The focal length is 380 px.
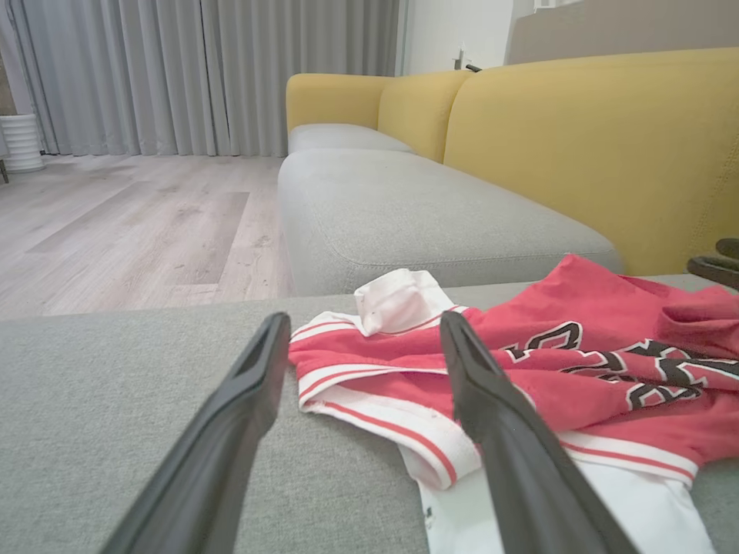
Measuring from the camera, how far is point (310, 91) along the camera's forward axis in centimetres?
256.6

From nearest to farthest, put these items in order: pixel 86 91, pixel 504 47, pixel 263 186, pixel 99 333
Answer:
pixel 99 333
pixel 504 47
pixel 263 186
pixel 86 91

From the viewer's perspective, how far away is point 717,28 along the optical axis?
0.861 m

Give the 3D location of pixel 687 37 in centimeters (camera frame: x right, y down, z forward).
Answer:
(79.8, -60.3, 93.4)

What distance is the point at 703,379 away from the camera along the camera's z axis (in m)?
0.229

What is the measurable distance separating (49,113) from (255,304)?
3.773 metres

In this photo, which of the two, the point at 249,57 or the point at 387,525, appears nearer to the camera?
the point at 387,525

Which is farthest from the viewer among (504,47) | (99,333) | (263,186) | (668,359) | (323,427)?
(263,186)

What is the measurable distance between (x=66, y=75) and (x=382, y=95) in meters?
2.498

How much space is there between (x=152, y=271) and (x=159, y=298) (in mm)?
214

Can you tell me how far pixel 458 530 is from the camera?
6.33 inches

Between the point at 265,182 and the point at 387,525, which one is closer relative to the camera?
the point at 387,525

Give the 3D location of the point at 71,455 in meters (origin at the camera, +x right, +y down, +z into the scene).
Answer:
(-0.159, 0.096, 0.189)

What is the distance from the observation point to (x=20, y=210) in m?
1.712

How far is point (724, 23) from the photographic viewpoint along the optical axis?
33.23 inches

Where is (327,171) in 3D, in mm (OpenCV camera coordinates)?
(-113, -288, 1037)

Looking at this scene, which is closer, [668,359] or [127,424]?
[127,424]

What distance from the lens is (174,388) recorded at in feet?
0.784

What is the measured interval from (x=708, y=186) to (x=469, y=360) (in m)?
0.751

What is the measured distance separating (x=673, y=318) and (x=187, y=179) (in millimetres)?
2659

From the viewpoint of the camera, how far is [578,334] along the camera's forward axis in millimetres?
266

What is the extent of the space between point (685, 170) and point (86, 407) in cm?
85.0

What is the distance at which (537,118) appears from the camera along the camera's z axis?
3.295 feet
